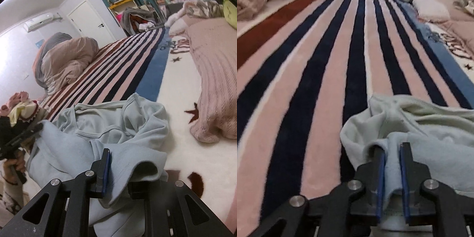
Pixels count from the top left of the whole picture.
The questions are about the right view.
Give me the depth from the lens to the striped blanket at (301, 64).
0.291 meters
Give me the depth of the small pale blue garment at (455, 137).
0.223 meters
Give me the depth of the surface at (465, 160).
0.134 meters
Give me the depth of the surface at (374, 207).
0.069 meters
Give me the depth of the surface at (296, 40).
0.349 meters
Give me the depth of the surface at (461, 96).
0.330 meters
